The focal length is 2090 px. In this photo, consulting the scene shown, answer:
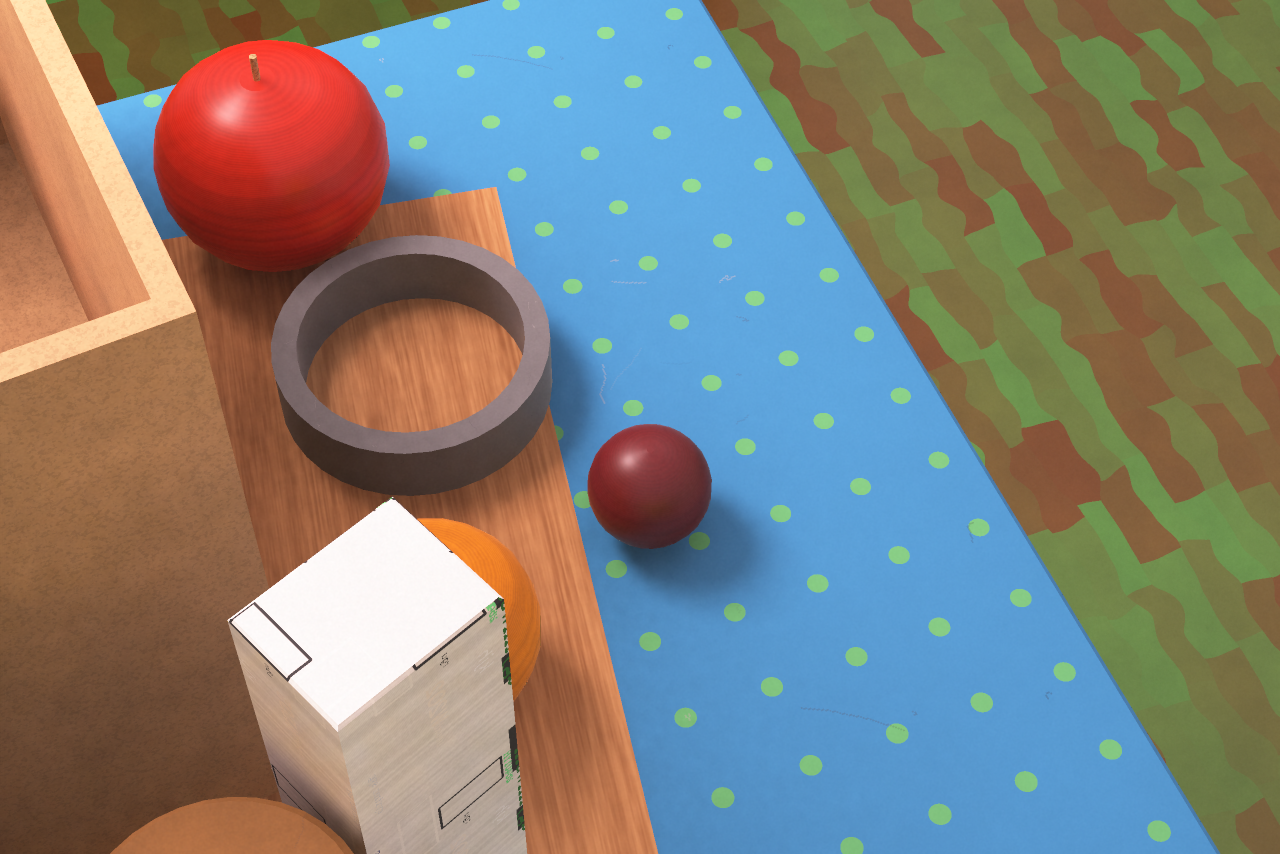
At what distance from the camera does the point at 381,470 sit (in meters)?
0.679

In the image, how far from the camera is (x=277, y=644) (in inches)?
16.89

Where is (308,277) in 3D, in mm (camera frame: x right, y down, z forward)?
(-113, -51, 714)

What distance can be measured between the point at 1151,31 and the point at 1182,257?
0.823ft

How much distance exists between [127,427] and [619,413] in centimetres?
26.4

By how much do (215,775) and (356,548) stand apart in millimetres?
187

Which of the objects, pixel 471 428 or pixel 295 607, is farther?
pixel 471 428

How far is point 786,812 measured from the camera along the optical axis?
0.624 metres

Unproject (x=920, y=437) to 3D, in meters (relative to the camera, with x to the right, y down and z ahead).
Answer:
(0.094, 0.004, 0.706)

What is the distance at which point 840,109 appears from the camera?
1710mm

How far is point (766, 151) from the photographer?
2.569 feet

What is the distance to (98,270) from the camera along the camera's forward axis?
58.0 centimetres

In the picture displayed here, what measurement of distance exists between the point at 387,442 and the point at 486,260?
0.082m

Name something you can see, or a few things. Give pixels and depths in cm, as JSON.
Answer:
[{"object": "ball", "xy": [649, 486], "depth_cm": 64.9}]

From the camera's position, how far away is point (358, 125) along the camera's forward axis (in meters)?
0.707

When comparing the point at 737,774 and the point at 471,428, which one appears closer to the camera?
the point at 737,774

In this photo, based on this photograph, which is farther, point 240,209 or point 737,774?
point 240,209

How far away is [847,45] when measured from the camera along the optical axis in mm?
1754
